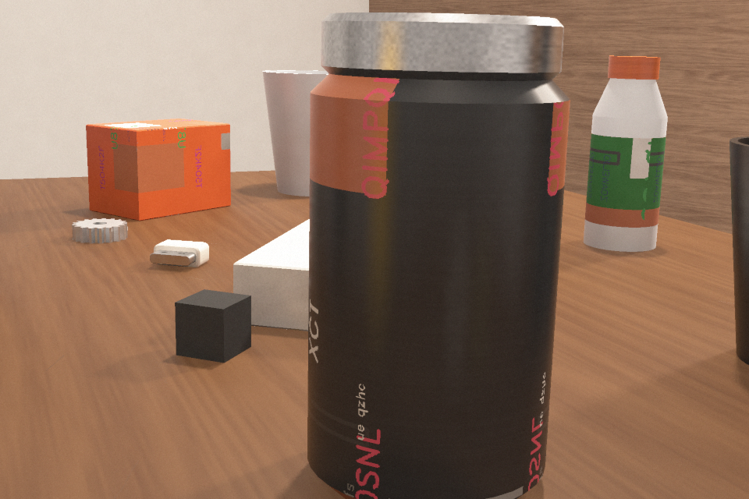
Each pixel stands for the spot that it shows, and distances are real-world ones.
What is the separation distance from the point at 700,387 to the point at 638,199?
236mm

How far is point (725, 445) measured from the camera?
293 millimetres

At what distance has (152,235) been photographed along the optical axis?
22.92 inches

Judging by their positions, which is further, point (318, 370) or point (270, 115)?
point (270, 115)

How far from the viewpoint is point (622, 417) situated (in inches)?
12.32

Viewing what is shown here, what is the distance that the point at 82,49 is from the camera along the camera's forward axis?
389.2cm

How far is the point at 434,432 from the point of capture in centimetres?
23.0

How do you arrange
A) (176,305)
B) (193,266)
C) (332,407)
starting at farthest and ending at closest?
(193,266) → (176,305) → (332,407)

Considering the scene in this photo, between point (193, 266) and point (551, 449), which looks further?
point (193, 266)

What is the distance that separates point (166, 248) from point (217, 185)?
177 millimetres

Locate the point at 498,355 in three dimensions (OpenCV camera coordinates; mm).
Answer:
(31, 26, 229)

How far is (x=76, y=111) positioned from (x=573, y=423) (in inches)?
153.49

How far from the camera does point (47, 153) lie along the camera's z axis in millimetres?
3863

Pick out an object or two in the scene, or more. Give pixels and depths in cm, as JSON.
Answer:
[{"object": "jar", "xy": [434, 253], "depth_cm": 22.0}, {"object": "cube", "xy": [213, 325], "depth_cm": 35.4}]

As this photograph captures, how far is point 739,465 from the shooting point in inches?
10.97

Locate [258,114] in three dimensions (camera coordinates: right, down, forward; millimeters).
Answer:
(-572, -668, 4606)

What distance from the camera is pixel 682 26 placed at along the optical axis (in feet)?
12.460

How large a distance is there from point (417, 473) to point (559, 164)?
0.085 meters
